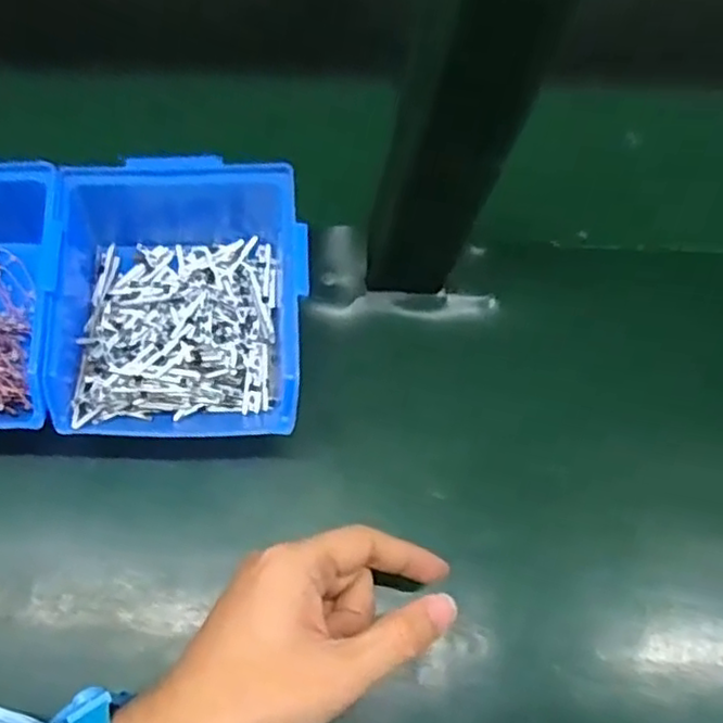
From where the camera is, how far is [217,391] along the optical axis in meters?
0.38

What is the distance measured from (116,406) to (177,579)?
3.81 inches

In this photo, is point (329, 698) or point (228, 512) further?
point (228, 512)

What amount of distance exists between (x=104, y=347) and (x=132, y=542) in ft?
0.35

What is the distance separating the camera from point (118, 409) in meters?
0.35

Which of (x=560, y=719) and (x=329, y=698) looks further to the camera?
(x=560, y=719)

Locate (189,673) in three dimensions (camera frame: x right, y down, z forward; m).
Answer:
(-0.072, 0.132, 0.270)

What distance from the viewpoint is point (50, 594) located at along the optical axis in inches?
12.93

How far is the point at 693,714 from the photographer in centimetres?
35.1

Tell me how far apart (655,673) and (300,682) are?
7.66 inches

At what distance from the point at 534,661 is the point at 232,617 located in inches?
6.55

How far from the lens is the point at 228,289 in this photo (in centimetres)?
40.8

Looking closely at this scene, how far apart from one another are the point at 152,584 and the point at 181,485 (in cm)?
5.5

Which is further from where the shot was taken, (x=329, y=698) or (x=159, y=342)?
(x=159, y=342)

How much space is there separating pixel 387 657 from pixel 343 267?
0.751 ft

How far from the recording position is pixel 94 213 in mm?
404

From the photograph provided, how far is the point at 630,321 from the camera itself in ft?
1.44

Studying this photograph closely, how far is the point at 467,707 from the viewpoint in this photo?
13.24 inches

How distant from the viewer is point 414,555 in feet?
1.10

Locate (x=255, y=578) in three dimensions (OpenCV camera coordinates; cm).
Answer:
(-4.6, 9.4, 28.9)

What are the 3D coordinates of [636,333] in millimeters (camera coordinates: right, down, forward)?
(144, -8, 439)
